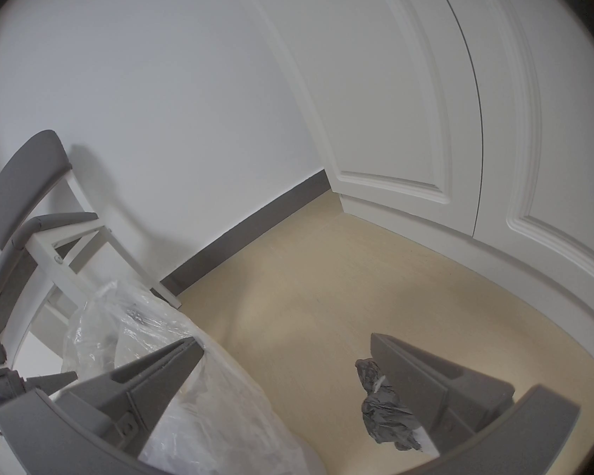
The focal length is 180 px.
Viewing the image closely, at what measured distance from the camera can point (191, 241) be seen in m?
0.602

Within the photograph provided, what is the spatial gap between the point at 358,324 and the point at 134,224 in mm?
723

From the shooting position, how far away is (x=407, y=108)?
0.216 meters

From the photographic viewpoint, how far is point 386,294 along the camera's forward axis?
0.329 m

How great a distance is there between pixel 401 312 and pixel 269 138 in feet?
2.141

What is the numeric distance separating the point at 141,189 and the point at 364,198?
679 mm

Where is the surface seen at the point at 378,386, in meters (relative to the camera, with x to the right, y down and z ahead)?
(0.086, 0.149, 0.144)

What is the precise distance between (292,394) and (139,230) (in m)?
0.663

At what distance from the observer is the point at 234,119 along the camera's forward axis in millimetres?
534

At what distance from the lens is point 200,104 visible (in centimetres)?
46.6

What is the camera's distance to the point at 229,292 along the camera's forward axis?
20.55 inches

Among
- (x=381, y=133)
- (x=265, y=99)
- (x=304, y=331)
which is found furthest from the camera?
(x=265, y=99)

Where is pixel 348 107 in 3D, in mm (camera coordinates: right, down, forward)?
(103, -250, 305)

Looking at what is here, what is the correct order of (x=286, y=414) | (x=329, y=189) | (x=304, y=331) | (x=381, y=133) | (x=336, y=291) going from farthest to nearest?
(x=329, y=189)
(x=336, y=291)
(x=304, y=331)
(x=381, y=133)
(x=286, y=414)

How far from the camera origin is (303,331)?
0.338 m

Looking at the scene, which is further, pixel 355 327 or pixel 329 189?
pixel 329 189

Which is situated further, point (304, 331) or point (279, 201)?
point (279, 201)

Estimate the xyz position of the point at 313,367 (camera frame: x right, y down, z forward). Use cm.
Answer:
(3.2, 22.3, 27.3)

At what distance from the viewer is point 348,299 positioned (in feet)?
1.172

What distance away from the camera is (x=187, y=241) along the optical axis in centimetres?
59.5

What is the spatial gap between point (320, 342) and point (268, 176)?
1.871 ft

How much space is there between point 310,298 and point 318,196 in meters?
0.503

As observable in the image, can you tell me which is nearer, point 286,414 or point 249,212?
point 286,414
